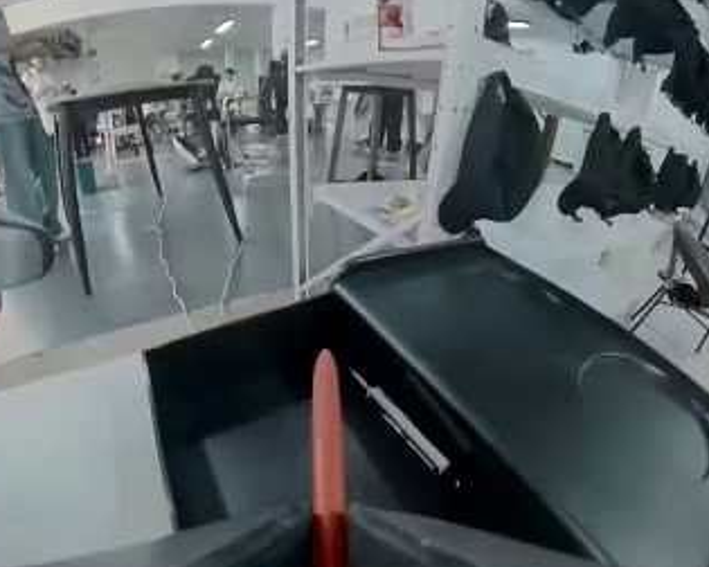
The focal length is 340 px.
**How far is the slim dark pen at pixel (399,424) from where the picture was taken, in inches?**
7.1

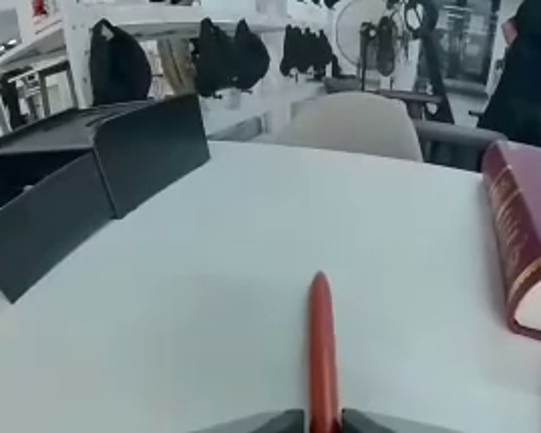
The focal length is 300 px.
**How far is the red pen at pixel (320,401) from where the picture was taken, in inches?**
4.3

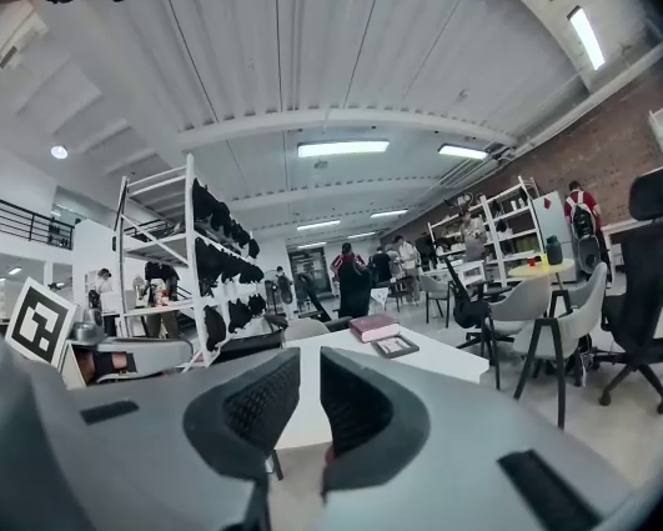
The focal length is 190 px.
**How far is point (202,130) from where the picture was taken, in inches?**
58.0

